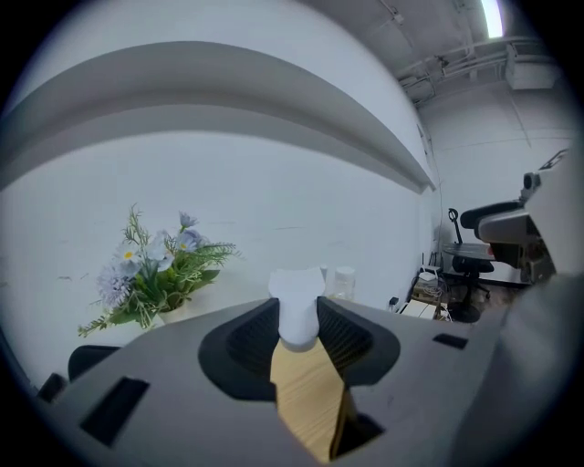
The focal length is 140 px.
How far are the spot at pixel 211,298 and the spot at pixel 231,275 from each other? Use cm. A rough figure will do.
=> Just about 9 cm.
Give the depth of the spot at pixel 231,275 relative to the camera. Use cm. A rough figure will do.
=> 34 cm.
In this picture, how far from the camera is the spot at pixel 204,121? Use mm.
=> Estimated at 281 mm.
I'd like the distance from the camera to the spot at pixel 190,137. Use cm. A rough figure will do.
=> 27 cm from the camera.
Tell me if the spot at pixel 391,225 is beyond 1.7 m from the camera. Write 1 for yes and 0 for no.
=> 0
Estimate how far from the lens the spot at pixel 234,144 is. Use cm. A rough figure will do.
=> The depth is 33 cm.
